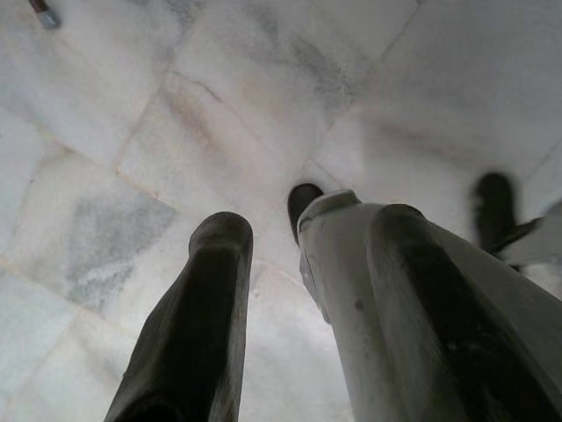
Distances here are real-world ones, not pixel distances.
How far is it from the point at [99, 134] over to the point at [284, 405]?
57.2 centimetres.
How far is it from the point at [197, 217] over to the point at [311, 24]?
36.0 centimetres.
How far is it from the point at [69, 150] over to the point at [240, 165]?
28.6 centimetres.
Estimate how far from the lens the point at [148, 79] is.
57.6 centimetres.
Camera distance of the point at [197, 217]?
60.7 centimetres.
How far off is the point at [99, 134] from whoever took this picture?
59.0 centimetres.
